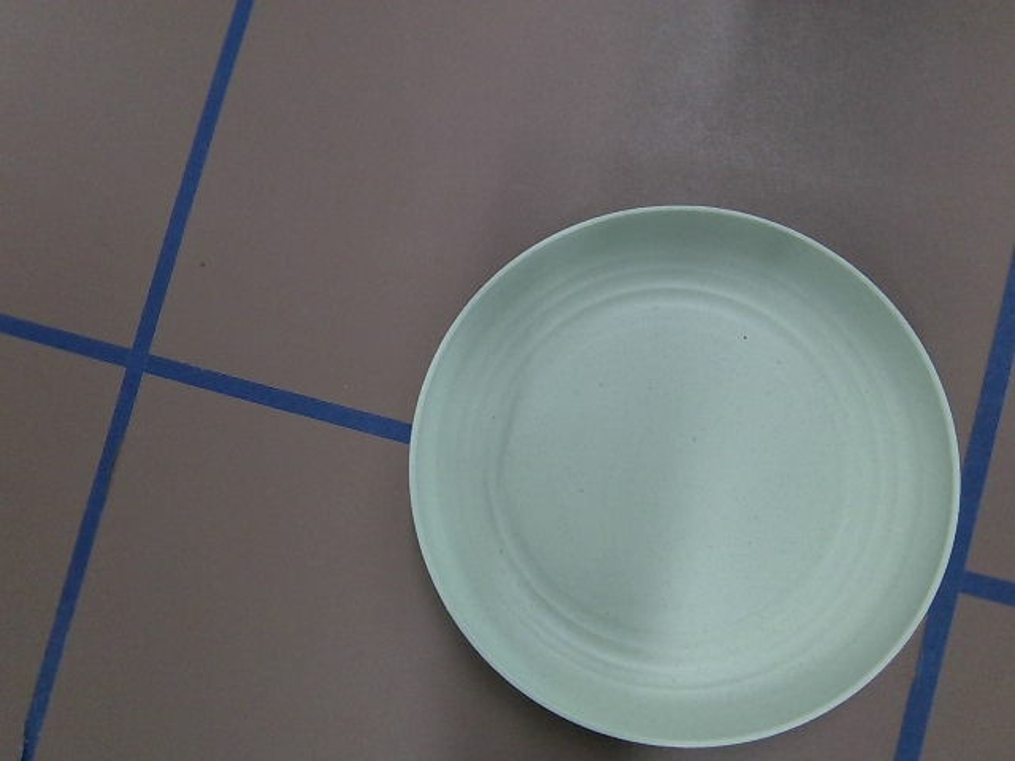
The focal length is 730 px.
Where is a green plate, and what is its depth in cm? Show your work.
Location: (685, 468)
Opposite edges: (411, 477), (958, 477)
Apparent size = 958 - 411 = 547 px
Physical size ≈ 22.9 cm
Distance = focal length * physical size / apparent size = 730 * 22.9 / 547 = 30.6 cm
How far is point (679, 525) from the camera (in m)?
0.33
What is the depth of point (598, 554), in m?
0.33
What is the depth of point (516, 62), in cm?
36.7
